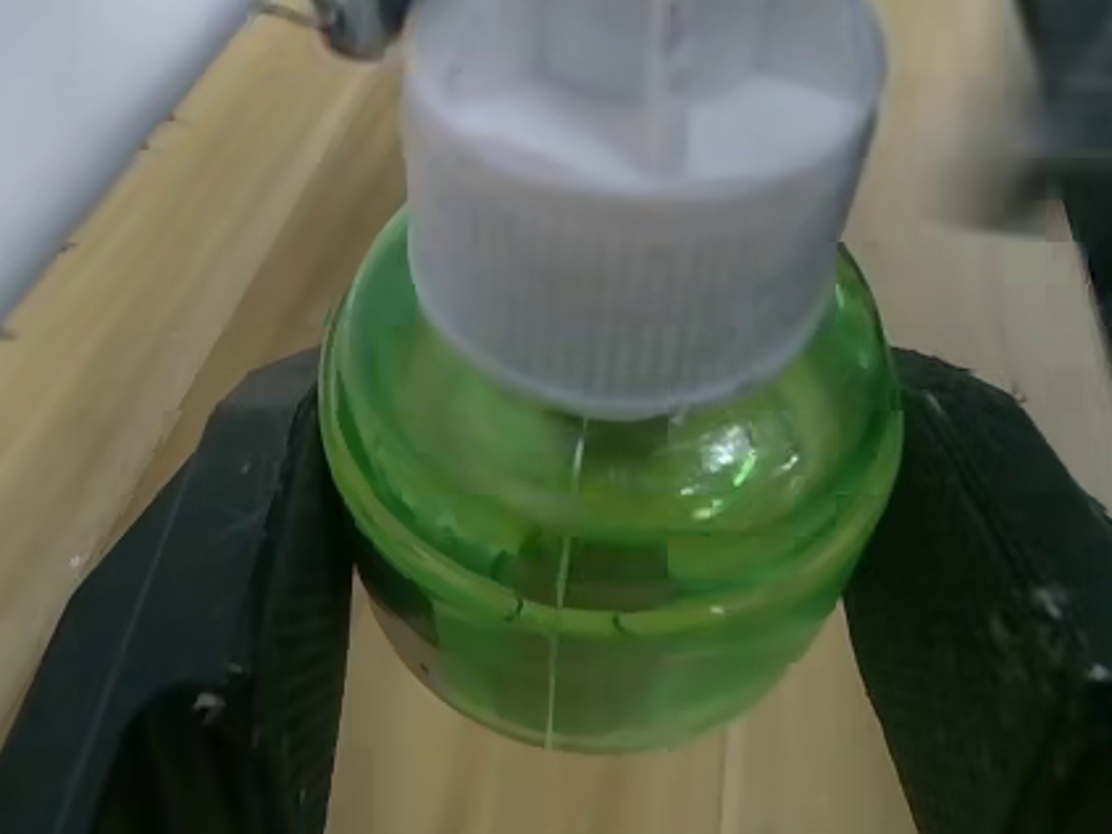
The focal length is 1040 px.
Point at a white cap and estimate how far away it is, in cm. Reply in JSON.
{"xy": [648, 67], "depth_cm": 5.3}
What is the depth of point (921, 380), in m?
0.078
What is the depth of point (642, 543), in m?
0.064
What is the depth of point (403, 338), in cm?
6.7
